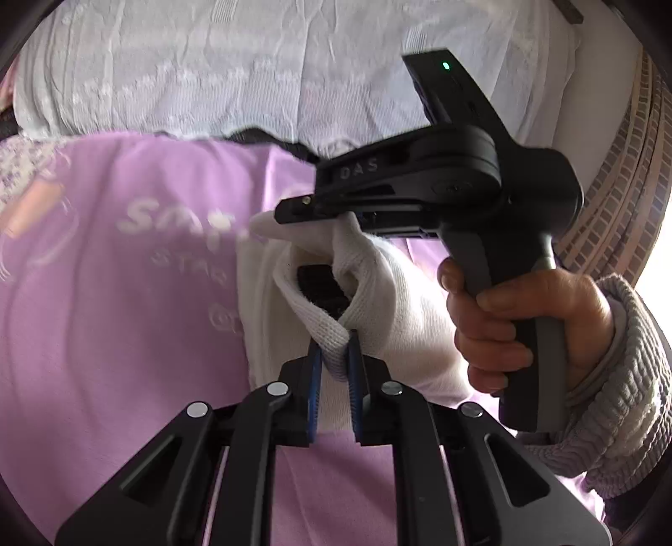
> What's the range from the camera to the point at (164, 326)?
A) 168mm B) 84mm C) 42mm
A) 168mm
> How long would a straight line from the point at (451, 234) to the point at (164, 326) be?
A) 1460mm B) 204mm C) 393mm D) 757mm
B) 204mm
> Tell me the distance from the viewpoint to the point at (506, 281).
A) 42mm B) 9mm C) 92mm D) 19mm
C) 92mm
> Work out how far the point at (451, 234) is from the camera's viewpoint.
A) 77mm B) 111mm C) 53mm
B) 111mm
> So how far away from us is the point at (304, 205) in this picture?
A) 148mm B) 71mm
A) 148mm
